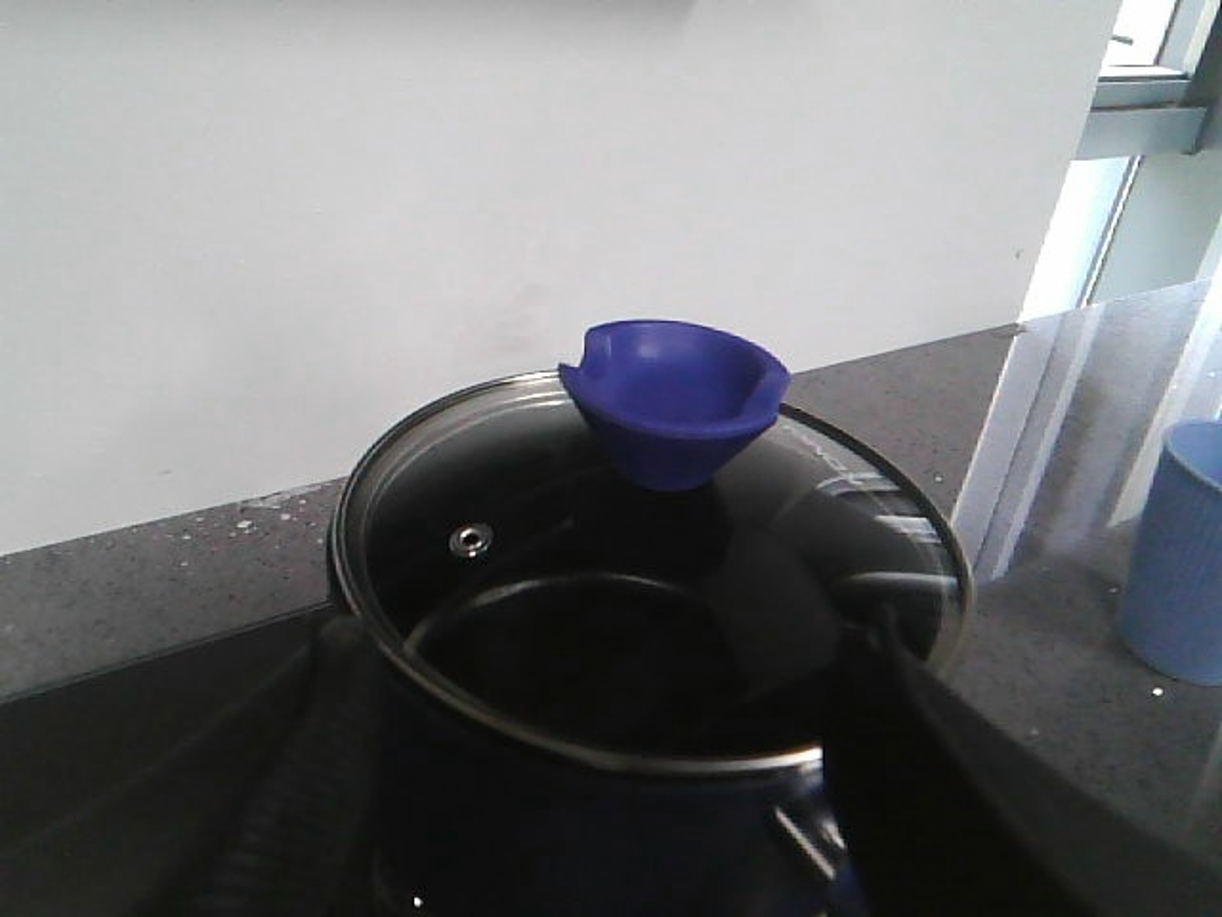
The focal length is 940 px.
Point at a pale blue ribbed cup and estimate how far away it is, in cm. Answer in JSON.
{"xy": [1169, 621], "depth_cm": 44.3}
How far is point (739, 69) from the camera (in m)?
0.54
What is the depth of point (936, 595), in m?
0.25
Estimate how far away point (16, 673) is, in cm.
37.6
